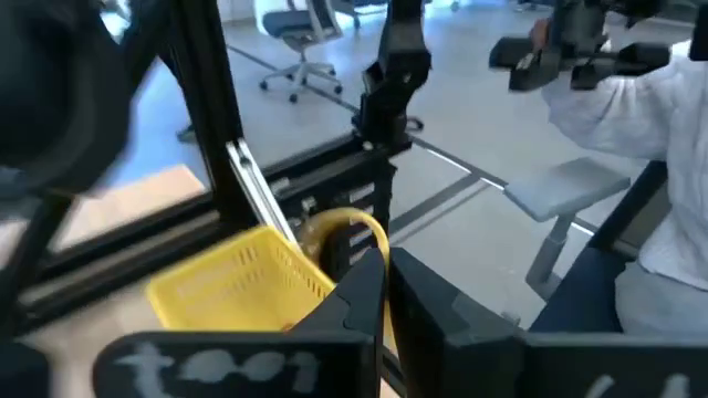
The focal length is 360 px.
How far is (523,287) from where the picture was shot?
1.390 meters

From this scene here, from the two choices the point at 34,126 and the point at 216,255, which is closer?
the point at 34,126

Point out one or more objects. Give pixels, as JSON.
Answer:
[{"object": "yellow rubber band", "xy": [352, 226]}]

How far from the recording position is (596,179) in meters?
0.621

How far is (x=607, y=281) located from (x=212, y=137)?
720 millimetres

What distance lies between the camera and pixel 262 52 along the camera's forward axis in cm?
361.3

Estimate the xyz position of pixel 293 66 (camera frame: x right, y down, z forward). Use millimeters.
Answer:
(-537, -1167, 3069)

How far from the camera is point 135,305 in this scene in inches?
13.01

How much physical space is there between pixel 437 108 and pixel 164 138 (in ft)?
6.310

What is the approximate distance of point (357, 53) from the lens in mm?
3595

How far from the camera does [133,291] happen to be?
1.126ft

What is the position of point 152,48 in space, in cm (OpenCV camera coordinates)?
(-15.6, -11.9, 27.2)

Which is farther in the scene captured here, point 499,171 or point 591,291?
point 499,171

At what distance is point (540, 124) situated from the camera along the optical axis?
2.509 meters

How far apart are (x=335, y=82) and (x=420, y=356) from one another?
3.063 metres

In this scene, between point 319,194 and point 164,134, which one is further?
point 164,134

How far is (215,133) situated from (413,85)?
0.250m

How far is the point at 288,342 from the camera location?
3.5cm
